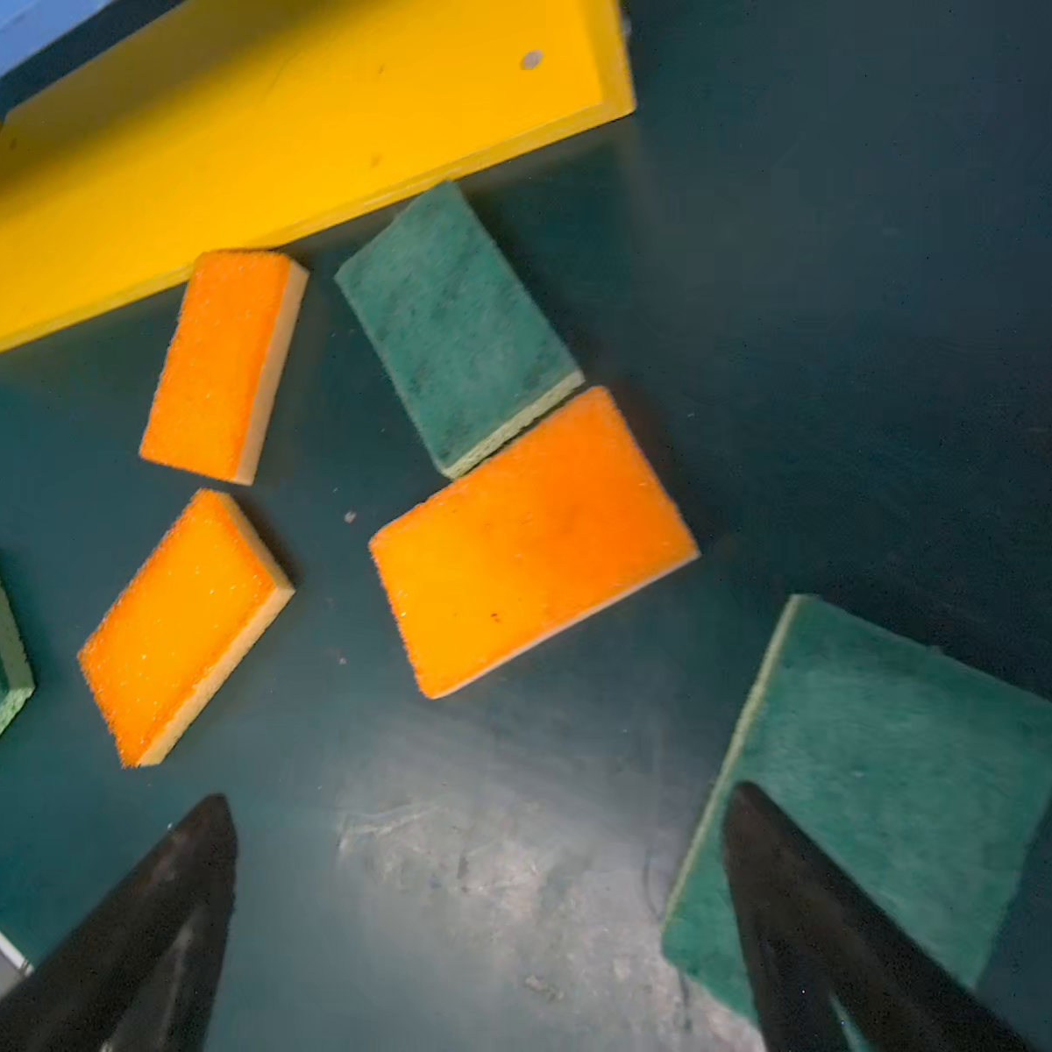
Q: Any idea how wide the orange sponge at (x=552, y=531) is?
A: 6.8 cm
Q: Check whether the width of the green sponge at (x=476, y=359) is under 20 cm. Reply YES or NO.
A: YES
Q: Roughly how long would you say the orange sponge at (x=552, y=531) is?
A: 11.4 cm
Q: If you measured straight from the green sponge at (x=476, y=359) to the orange sponge at (x=552, y=531) with a ruler, what would you get?
A: 7.7 cm
